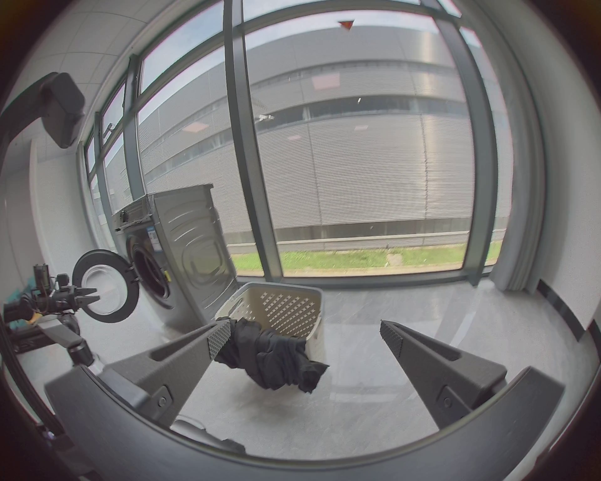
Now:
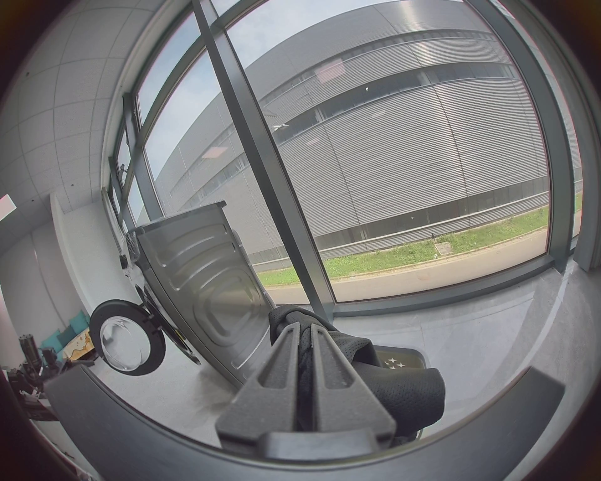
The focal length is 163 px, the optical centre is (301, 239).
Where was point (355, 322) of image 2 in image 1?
hidden
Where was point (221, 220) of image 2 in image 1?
[206, 198]
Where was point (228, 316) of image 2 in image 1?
[205, 269]
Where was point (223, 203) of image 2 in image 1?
[211, 185]
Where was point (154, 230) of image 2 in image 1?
[163, 198]
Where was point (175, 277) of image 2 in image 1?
[172, 234]
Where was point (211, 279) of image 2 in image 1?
[195, 240]
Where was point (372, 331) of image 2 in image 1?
hidden
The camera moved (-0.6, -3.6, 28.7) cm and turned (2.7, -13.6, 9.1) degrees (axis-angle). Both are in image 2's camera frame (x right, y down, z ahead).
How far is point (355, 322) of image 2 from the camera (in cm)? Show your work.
Same point in image 1: hidden, so can't triangulate
Depth by eye ≈ 82.5 cm
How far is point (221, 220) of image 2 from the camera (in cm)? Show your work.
Same point in image 1: (206, 198)
Lens distortion: too large to triangulate
Depth by eye ≈ 62.5 cm
